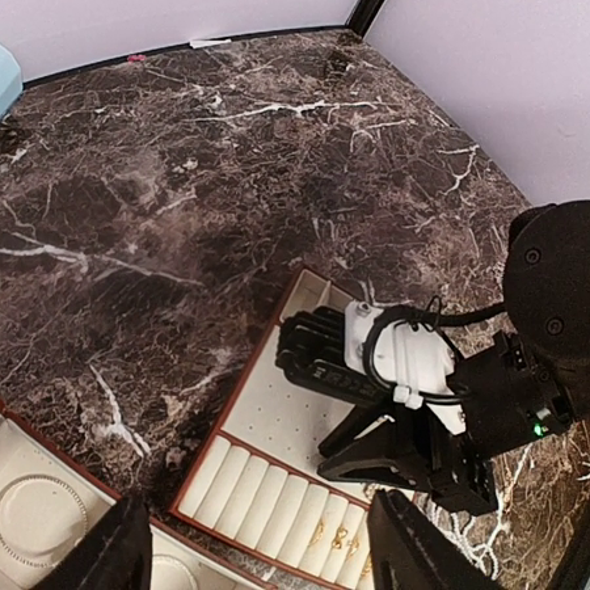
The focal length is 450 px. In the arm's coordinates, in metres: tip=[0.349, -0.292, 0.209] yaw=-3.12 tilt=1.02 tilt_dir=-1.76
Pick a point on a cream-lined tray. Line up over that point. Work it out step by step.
Cream-lined tray: at (255, 492)
Spot straight below the gripper: (160, 524)
Gap right in the picture ≈ 0.054 m
Gap up in the picture ≈ 0.022 m
Picture right, in the arm's axes = (cos(yaw), sin(yaw)) = (cos(-3.12), sin(-3.12)) = (-1.000, -0.022)
Picture up, in the arm's axes = (-sin(yaw), cos(yaw)) = (0.022, -1.000)
Move = gap right × picture right + gap up × picture up = 0.054 × (-1.000, -0.022) + 0.022 × (0.022, -1.000) = (-0.054, -0.023) m
Goal = tip + move = (0.349, -0.292) + (-0.054, -0.023) = (0.295, -0.315) m
Length of the move = √((-0.054)² + (-0.023)²) = 0.059 m
Lined up already (within 0.02 m)? 0.059 ≥ 0.02, so no
